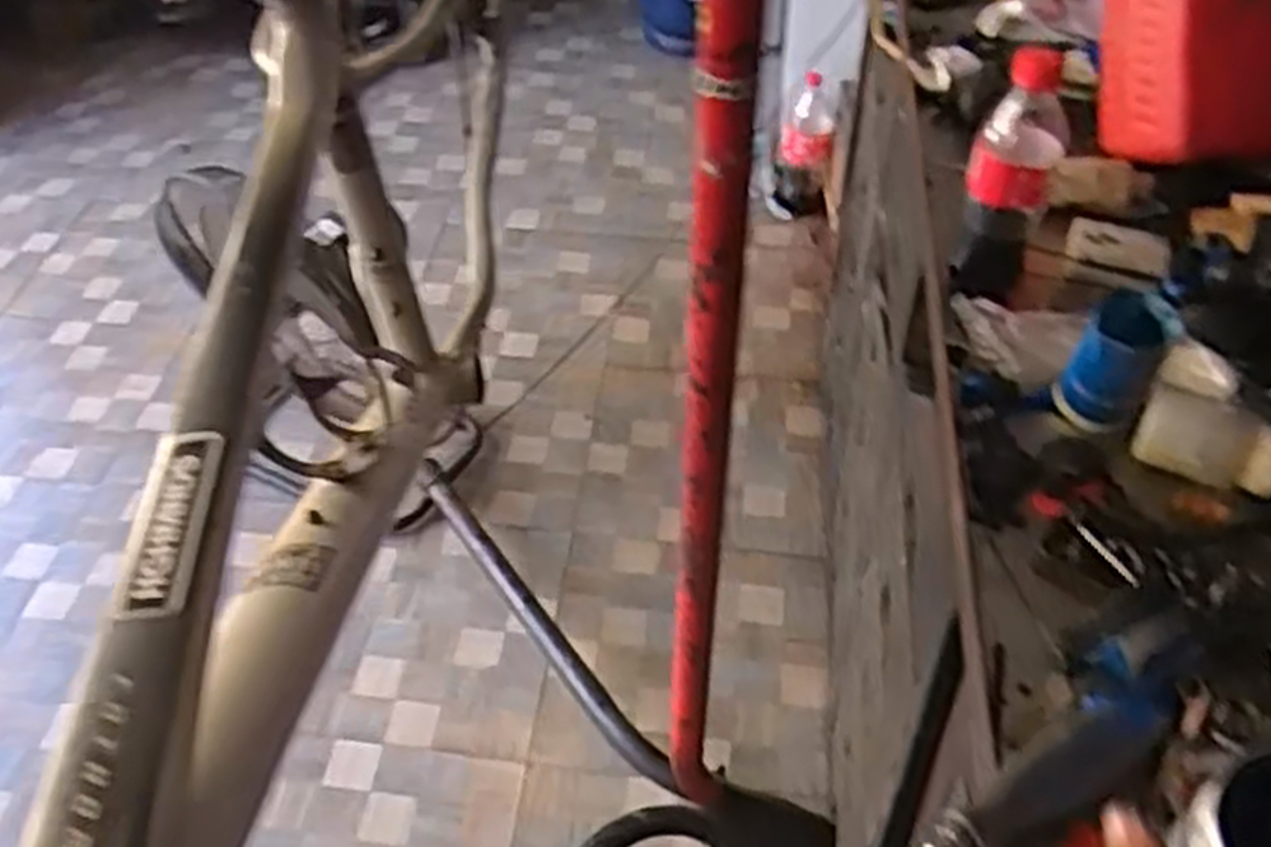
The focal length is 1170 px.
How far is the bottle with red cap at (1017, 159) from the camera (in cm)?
82.1
